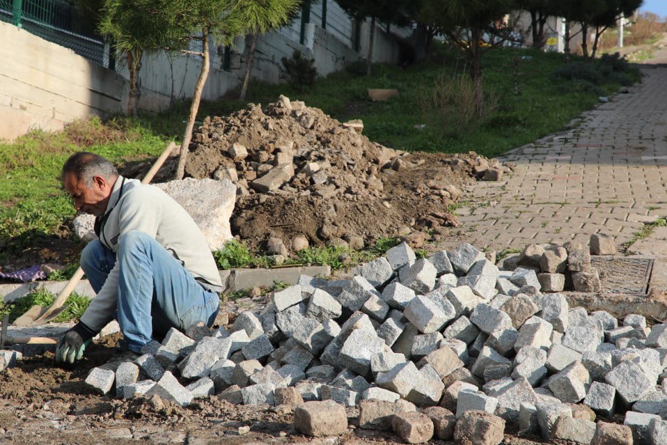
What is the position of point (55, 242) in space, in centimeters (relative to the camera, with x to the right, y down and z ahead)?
(-276, 20, 737)

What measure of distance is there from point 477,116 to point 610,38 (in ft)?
110

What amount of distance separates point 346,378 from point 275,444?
85 cm

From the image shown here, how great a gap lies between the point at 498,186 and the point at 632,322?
496cm

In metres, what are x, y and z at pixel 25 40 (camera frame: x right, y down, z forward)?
(-4.55, -2.70, 10.96)

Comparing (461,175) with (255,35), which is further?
(255,35)

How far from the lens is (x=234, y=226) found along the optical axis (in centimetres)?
745

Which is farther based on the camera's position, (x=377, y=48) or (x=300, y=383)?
(x=377, y=48)

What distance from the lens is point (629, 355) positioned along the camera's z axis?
3.87 m

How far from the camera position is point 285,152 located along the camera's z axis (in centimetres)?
886

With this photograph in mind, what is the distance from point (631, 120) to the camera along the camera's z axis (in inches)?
574

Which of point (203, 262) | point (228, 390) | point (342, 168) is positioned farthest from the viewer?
point (342, 168)

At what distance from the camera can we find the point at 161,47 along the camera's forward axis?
897 centimetres

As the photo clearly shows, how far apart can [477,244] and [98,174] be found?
4.02m

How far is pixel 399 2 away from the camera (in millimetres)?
21476

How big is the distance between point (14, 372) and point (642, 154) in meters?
9.48

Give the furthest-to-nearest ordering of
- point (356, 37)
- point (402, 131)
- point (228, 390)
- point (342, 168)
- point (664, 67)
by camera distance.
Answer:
point (664, 67) > point (356, 37) > point (402, 131) > point (342, 168) > point (228, 390)

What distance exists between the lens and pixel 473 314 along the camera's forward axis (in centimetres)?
421

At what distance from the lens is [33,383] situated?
3934 millimetres

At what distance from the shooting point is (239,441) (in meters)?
3.05

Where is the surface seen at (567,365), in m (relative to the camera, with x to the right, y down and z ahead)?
(1.15, 0.70, 3.78)

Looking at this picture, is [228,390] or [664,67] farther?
[664,67]

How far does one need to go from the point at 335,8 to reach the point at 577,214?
16.4 m
